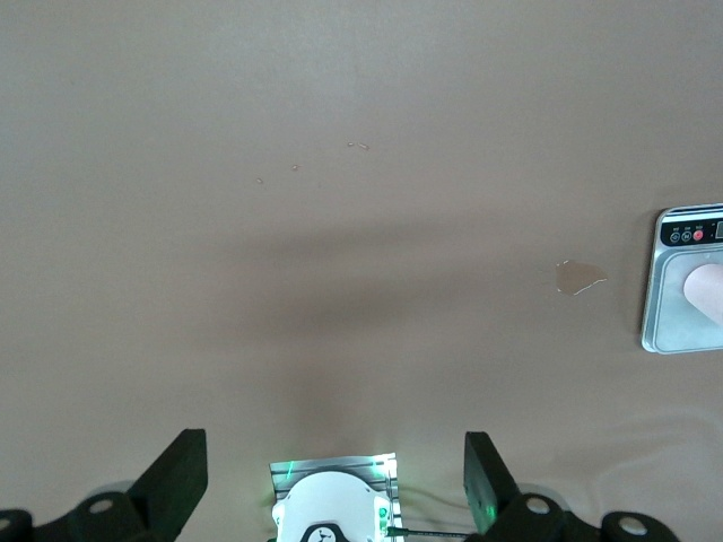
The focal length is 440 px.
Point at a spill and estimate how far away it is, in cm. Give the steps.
Pixel: (576, 277)
Opposite edges: (557, 284), (595, 266)
Apparent size = sqrt((595 - 557)^2 + (284 - 266)^2) = 42 px
Actual size: about 5.4 cm
Distance from the camera = focal length * actual size / apparent size = 440 * 5.4 / 42 = 56.6 cm
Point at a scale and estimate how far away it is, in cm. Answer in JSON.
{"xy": [684, 304], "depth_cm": 56.9}
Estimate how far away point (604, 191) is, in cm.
54.7
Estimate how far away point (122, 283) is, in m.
0.570
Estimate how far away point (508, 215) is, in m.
0.554
